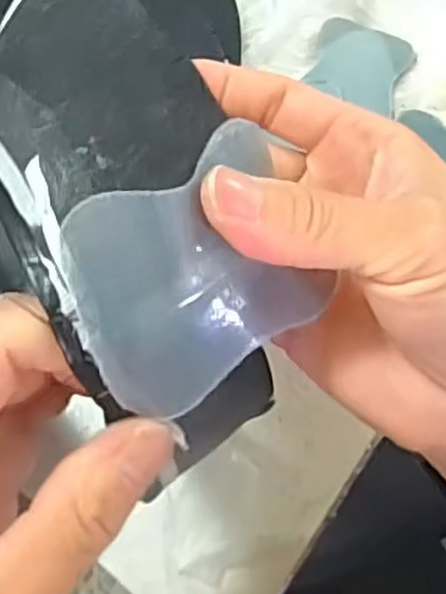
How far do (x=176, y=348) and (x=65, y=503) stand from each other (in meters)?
0.042

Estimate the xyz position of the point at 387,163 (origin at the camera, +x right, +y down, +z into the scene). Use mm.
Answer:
(47, -38, 205)

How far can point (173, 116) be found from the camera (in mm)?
198

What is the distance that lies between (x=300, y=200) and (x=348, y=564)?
1.139ft

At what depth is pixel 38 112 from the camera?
0.648ft

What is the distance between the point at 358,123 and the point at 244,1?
9.88 inches

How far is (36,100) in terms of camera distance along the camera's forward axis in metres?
0.200

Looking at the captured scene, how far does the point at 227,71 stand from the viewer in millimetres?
217

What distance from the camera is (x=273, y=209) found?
0.176 meters

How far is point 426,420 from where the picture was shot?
207 mm

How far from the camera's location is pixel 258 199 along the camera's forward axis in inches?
6.92

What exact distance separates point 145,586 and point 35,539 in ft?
0.576

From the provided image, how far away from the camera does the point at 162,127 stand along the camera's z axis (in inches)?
7.66

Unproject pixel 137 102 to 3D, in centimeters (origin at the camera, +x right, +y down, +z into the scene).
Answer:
(-2.4, -5.4, 19.7)

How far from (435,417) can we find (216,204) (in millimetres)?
86

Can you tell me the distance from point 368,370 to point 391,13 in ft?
1.023

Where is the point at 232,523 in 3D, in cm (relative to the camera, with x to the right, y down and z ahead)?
(0.4, 9.6, 34.5)

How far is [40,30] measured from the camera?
0.218 metres
